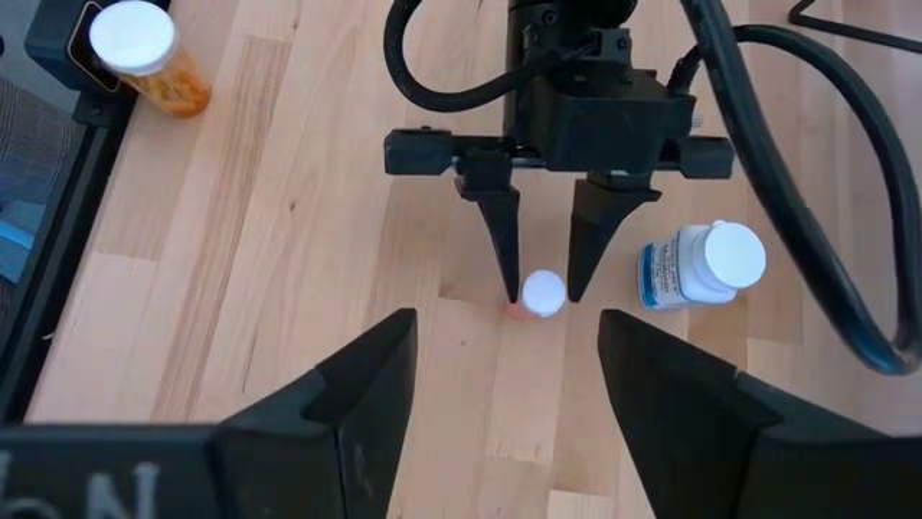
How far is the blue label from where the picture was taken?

30.9 cm

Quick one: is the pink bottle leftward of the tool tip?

no

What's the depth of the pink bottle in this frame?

27.4 cm

